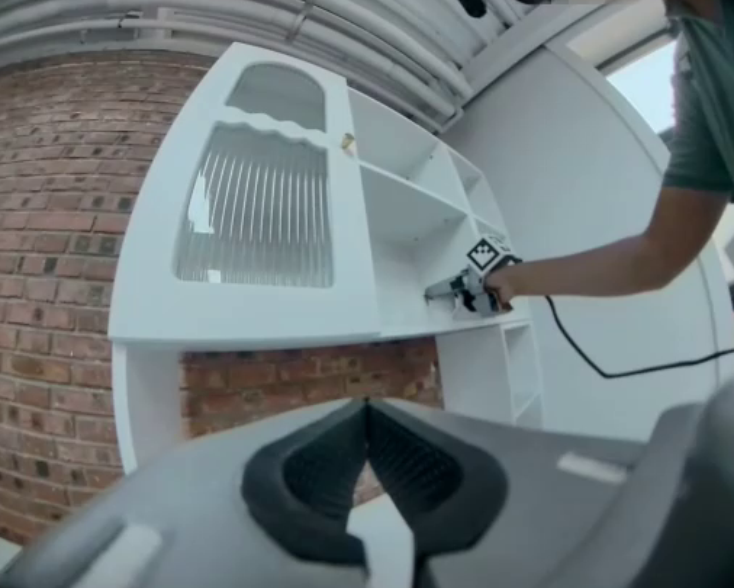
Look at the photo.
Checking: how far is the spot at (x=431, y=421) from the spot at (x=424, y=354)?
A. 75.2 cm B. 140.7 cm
A.
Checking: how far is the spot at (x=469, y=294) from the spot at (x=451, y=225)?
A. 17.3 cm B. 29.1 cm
B.
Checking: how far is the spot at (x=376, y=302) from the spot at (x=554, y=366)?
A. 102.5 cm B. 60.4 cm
A.
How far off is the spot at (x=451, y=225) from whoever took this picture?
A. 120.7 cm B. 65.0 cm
B.
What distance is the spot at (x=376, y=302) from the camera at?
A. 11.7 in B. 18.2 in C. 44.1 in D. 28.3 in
A.
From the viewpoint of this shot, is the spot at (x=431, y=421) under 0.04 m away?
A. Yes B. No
B.
